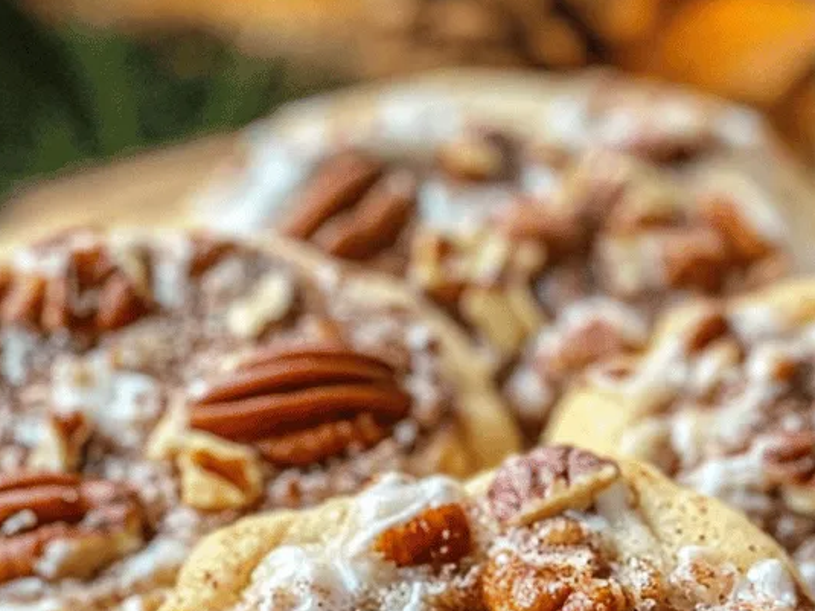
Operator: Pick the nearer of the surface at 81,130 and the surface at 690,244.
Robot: the surface at 690,244
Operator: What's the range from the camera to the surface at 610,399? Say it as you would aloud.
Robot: thirty-two centimetres
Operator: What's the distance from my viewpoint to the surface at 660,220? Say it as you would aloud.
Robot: thirty-six centimetres
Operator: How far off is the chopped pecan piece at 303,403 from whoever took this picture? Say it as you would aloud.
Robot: thirty-two centimetres
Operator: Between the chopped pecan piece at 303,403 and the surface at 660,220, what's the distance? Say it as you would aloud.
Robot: six centimetres
